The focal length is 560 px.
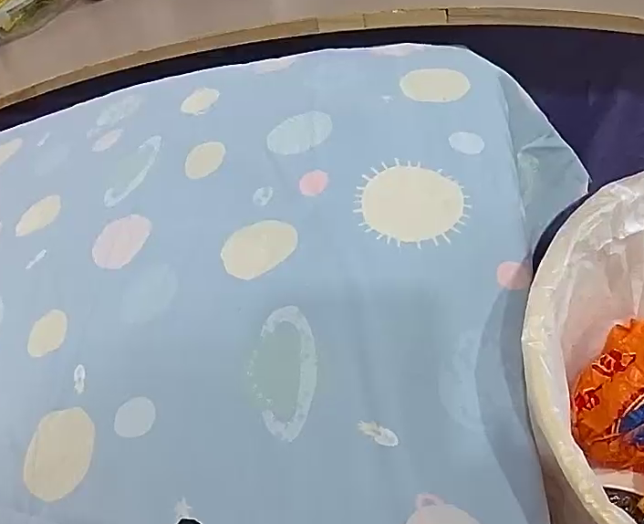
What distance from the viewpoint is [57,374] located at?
305 millimetres

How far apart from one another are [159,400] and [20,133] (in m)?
0.45

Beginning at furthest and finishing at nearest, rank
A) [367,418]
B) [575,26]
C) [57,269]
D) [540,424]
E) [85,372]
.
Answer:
[575,26] → [57,269] → [85,372] → [367,418] → [540,424]

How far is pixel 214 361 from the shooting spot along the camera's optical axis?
0.28m

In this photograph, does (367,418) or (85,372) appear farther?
(85,372)

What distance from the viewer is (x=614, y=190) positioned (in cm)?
26.0

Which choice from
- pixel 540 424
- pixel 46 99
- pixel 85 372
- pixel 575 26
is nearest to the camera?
pixel 540 424

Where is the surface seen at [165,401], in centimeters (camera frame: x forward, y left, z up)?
(27.3, 8.2, -6.8)

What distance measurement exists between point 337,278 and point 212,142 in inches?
6.99

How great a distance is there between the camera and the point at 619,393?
0.965ft

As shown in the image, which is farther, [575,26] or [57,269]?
[575,26]

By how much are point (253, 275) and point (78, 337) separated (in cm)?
11.7

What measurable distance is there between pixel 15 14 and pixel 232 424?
84.2cm

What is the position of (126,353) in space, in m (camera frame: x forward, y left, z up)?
(0.301, 0.112, -0.047)

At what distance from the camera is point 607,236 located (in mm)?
263

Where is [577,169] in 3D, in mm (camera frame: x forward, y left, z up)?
(507, -246, 98)

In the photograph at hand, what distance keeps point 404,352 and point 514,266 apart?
7.9 cm

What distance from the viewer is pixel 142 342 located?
0.995ft

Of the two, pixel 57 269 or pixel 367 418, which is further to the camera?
pixel 57 269

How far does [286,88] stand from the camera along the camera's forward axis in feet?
1.46

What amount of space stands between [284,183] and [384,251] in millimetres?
93

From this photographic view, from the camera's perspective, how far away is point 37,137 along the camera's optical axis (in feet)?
1.74

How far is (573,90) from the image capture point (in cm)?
55.0
